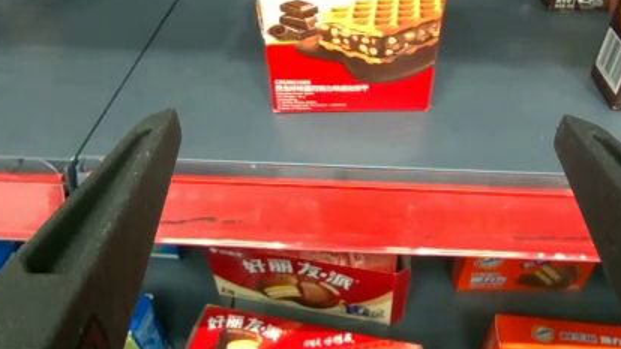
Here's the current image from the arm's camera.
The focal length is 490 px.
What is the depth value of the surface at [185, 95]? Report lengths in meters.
That's 0.303 meters.
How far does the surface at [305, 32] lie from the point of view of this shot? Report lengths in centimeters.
25.2 centimeters, roughly.
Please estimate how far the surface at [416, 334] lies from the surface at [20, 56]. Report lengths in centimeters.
approx 49.6 centimeters
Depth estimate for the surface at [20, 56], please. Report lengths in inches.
I'd estimate 13.5 inches.
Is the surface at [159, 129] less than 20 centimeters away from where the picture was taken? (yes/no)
yes
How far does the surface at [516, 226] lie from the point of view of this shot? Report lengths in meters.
0.246 meters or so.
